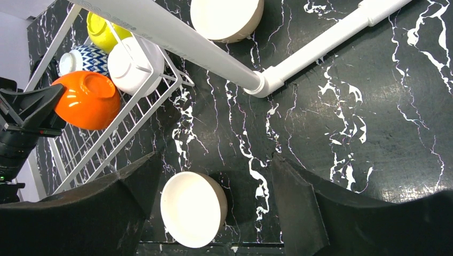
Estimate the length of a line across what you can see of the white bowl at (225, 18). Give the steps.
Real size ~ 10.5 cm
Edge pixels: (192, 21), (259, 21)
Size in pixels = 259 - 192 = 67 px
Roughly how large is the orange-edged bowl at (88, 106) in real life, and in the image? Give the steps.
Real size ~ 9.9 cm
Edge pixels: (84, 71), (89, 129)
Size in pixels = sqrt((89 - 84)**2 + (129 - 71)**2) = 58 px
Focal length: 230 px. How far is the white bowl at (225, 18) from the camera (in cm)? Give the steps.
Depth = focal length * real size / size in pixels = 230 * 10.5 / 67 = 36.0 cm
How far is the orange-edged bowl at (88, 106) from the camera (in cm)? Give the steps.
Depth = focal length * real size / size in pixels = 230 * 9.9 / 58 = 39.3 cm
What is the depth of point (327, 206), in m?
0.069
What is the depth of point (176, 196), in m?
0.393
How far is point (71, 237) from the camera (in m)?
0.064
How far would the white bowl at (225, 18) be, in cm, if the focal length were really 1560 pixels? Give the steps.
Depth = focal length * real size / size in pixels = 1560 * 10.5 / 67 = 244.5 cm
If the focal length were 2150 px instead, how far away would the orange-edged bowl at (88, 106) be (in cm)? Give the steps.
Depth = focal length * real size / size in pixels = 2150 * 9.9 / 58 = 367.0 cm
